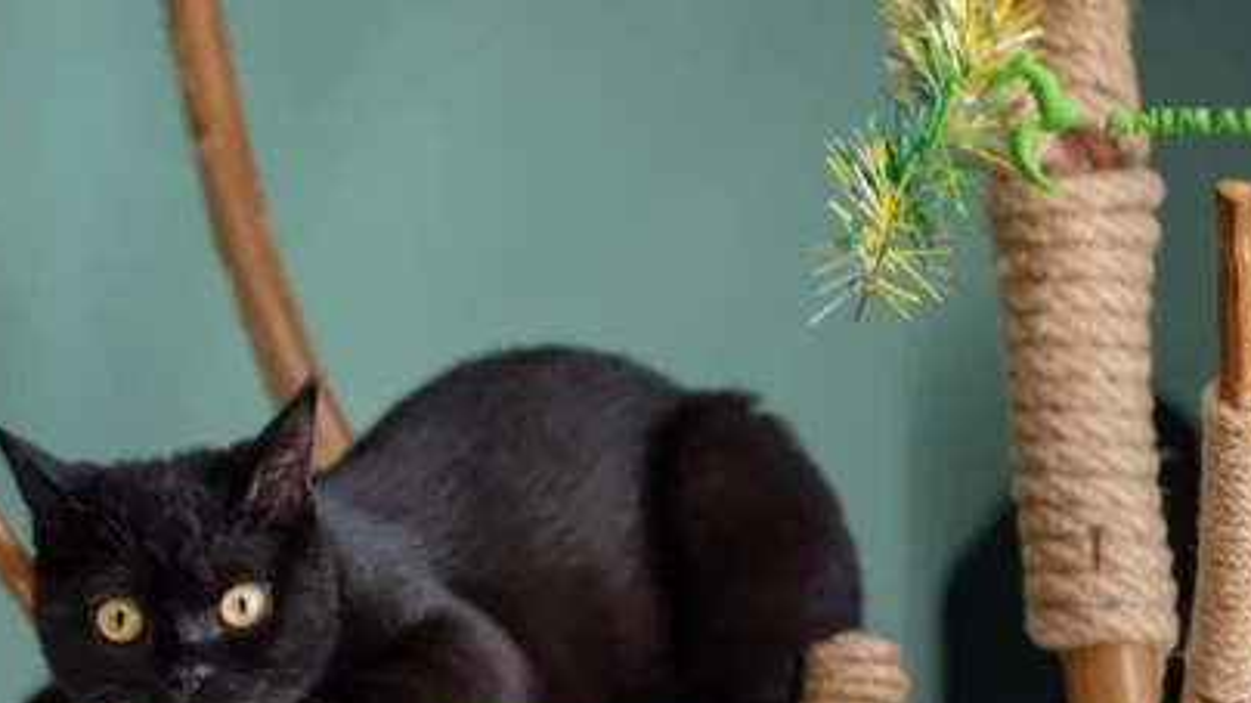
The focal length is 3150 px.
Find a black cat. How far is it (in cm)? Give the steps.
Position in the image: (435, 602)
Edges: (44, 651), (856, 558)
Size in the image = √((856 - 44)² + (651 - 558)²) = 817 px
Real size ≈ 37.0 cm
Depth = focal length · real size / size in the image = 3150 · 37.0 / 817 = 142.7 cm
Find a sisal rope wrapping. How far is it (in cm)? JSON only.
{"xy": [1221, 682], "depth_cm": 125.0}
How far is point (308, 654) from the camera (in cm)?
128.8
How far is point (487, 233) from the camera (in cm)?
183.6
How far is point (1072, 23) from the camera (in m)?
1.377
